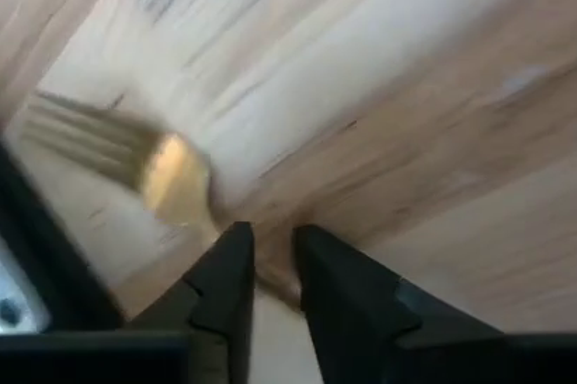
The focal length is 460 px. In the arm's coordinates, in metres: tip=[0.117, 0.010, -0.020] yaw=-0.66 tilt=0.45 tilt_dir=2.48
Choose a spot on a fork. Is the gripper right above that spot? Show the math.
Fork: at (131, 152)
Spot straight below the gripper: (279, 243)
Gap right in the picture ≈ -0.037 m
Gap up in the picture ≈ 0.020 m
Picture right, in the arm's axes = (cos(yaw), sin(yaw)) = (cos(-0.66), sin(-0.66)) = (0.790, -0.613)
Picture up, in the arm's axes = (-sin(yaw), cos(yaw)) = (0.613, 0.790)
Move = gap right * picture right + gap up * picture up = -0.037 * (0.790, -0.613) + 0.020 * (0.613, 0.790) = (-0.017, 0.038) m
Goal = tip + move = (0.117, 0.010) + (-0.017, 0.038) = (0.100, 0.048) m
Distance to move = sqrt((-0.017)^2 + 0.038^2) = 0.042 m
Lined up (within 0.02 m)? 0.042 >= 0.02, so no
